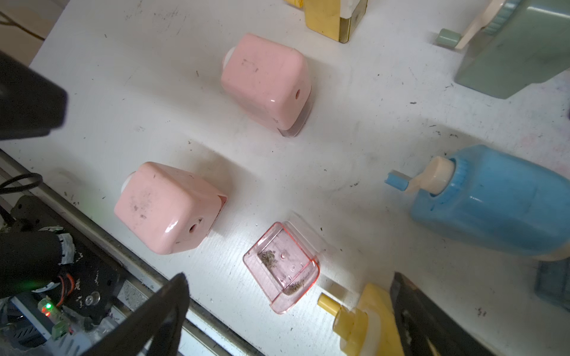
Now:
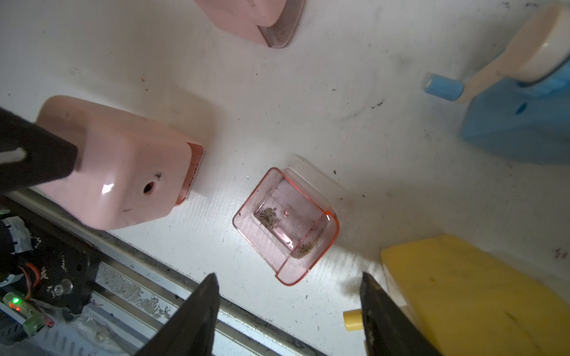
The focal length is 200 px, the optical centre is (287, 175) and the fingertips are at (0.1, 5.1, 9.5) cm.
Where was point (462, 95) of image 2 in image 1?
[407, 189]
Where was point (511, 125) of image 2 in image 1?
[429, 216]
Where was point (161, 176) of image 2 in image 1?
[201, 220]
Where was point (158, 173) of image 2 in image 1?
[200, 218]
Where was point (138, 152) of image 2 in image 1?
[194, 205]
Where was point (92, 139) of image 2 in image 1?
[168, 193]
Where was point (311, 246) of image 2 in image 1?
[299, 285]
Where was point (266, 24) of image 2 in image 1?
[283, 129]
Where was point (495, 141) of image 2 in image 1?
[428, 223]
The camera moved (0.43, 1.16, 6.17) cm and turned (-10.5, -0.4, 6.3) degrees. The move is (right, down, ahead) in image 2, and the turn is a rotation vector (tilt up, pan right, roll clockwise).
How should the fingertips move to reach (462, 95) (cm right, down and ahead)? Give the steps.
Same point in image 1: (407, 189)
Lens distortion: small
Corrected for the turn = (407, 189) rotated by (10.5, 0.4, -6.3) degrees = (409, 139)
Disparity in x = 409 - 462 = -53 px
Pixels from centre = 409 - 287 = 122 px
Depth = (focal length × move right - pixels from centre × move ahead) / disparity = (200 × 0.43 - 122 × 6.17) / (-53) = (86 - 752.74) / (-53) = -666.74 / (-53) = 12.6 cm
Right of the camera ≈ 11.0 cm
Down from the camera ≈ -4.7 cm
Offset = (right, down, depth) - fingertips = (11.0, -4.7, 12.6) - (0.1, 5.1, 9.5) = (10.9, -9.8, 3.1) cm
Is that point where the fingertips would close? no
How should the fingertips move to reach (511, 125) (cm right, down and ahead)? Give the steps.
Same point in image 1: (429, 216)
Lens distortion: small
Corrected for the turn = (429, 216) rotated by (10.5, 0.4, -6.3) degrees = (431, 163)
Disparity in x = 431 - 511 = -80 px
Pixels from centre = 431 - 287 = 144 px
Depth = (focal length × move right - pixels from centre × move ahead) / disparity = (200 × 0.43 - 144 × 6.17) / (-80) = (86 - 888.48) / (-80) = -802.48 / (-80) = 10.0 cm
Right of the camera = (x - centre x) × depth / focal length = (511 - 287) × 10.0 / 200 = 11.2 cm
Down from the camera = (y - centre y) × depth / focal length = (125 - 175) × 10.0 / 200 = -2.5 cm
Offset = (right, down, depth) - fingertips = (11.2, -2.5, 10.0) - (0.1, 5.1, 9.5) = (11.1, -7.6, 0.5) cm
Is that point where the fingertips would close? no
